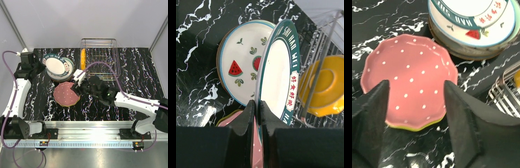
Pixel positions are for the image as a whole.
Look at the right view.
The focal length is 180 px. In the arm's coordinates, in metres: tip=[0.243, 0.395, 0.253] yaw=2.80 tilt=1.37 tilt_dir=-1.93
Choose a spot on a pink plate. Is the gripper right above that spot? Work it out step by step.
Pink plate: at (407, 75)
Where the gripper would land: (410, 124)
Gap right in the picture ≈ -0.007 m
Gap up in the picture ≈ 0.099 m
Picture right, in the arm's axes = (cos(yaw), sin(yaw)) = (cos(2.80), sin(2.80)) = (-0.942, 0.335)
Picture up, in the arm's axes = (-sin(yaw), cos(yaw)) = (-0.335, -0.942)
Move = gap right × picture right + gap up × picture up = -0.007 × (-0.942, 0.335) + 0.099 × (-0.335, -0.942) = (-0.027, -0.096) m
New position = tip + move = (0.243, 0.395) + (-0.027, -0.096) = (0.216, 0.299) m
Length of the move = √((-0.027)² + (-0.096)²) = 0.100 m
Lined up (within 0.02 m)? 0.100 ≥ 0.02, so no
